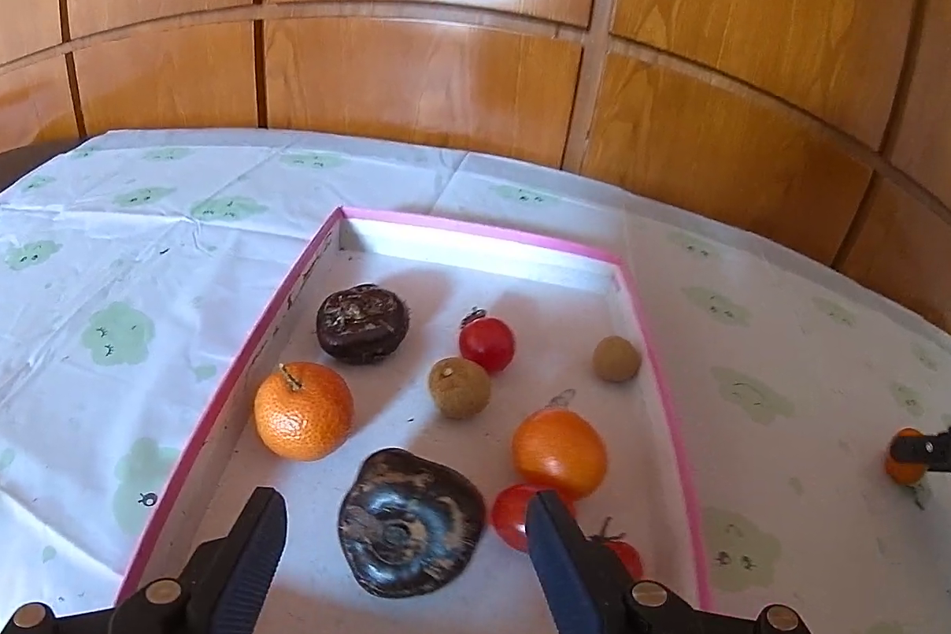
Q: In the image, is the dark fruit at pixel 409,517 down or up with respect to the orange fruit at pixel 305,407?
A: down
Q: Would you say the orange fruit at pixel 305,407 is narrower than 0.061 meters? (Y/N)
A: Y.
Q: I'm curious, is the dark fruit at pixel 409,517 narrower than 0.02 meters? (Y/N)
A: N.
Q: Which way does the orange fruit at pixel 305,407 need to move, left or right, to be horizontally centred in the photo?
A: right
